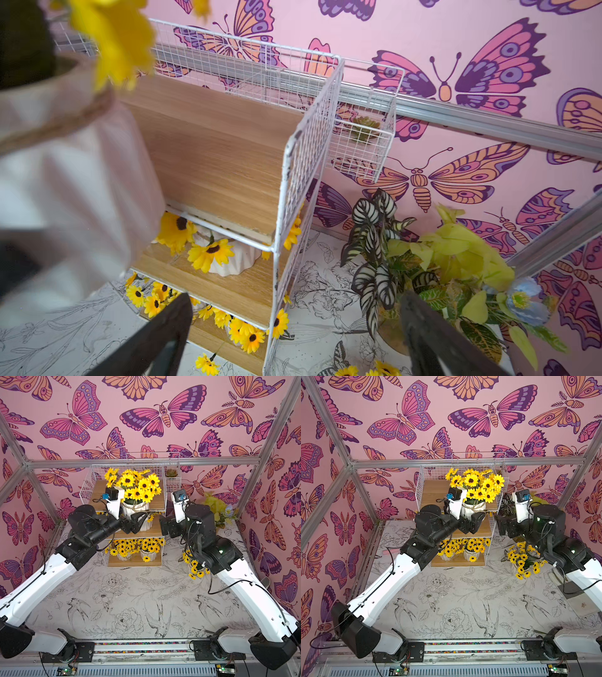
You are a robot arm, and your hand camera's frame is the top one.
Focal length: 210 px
I need to know whether the bare top board at (212, 146) is less than 10 inches from the hand's fingertips.
Options: Yes | No

Yes

